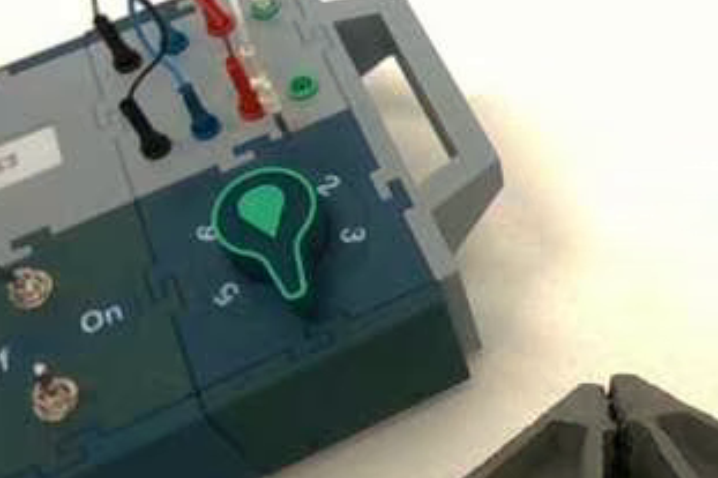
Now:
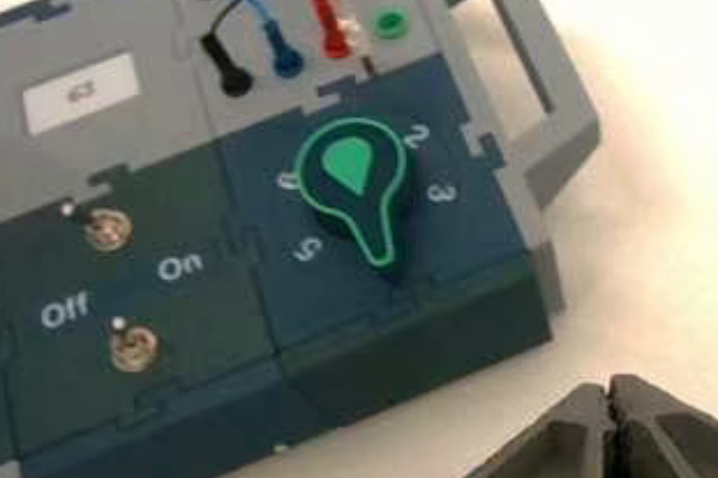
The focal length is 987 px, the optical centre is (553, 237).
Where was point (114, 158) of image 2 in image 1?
[37, 222]
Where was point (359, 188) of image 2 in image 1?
[272, 230]
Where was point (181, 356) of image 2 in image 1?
[102, 403]
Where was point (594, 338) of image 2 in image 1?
[512, 376]
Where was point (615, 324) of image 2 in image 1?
[531, 362]
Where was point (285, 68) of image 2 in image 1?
[202, 131]
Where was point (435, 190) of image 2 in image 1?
[347, 232]
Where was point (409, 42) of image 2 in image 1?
[320, 101]
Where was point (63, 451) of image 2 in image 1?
out of view
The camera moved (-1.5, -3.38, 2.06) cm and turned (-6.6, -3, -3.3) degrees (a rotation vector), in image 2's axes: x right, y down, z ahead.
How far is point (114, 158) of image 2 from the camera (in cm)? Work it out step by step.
In image 1: (37, 222)
Lens distortion: small
Without the rotation = (37, 222) rotated by (6.6, 3, 3.3) degrees = (101, 82)
Shift in y = 82 - 158 = -76 px
Pixels from centre = 82 - 237 = -155 px
Depth = (focal length * move down - pixels from centre * move ahead) / shift = (987 * (-3.38) - (-155) * 2.06) / (-76) = (-3336.06 - (-319.3)) / (-76) = -3016.76 / (-76) = 39.7 cm
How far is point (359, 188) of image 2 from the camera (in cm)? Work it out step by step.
In image 1: (272, 230)
Lens distortion: small
Without the rotation = (272, 230) rotated by (6.6, 3, 3.3) degrees = (329, 102)
Shift in y = 102 - 188 = -86 px
Pixels from centre = 102 - 237 = -135 px
Depth = (focal length * move down - pixels from centre * move ahead) / shift = (987 * (-3.38) - (-135) * 2.06) / (-86) = (-3336.06 - (-278.1)) / (-86) = -3057.96 / (-86) = 35.6 cm
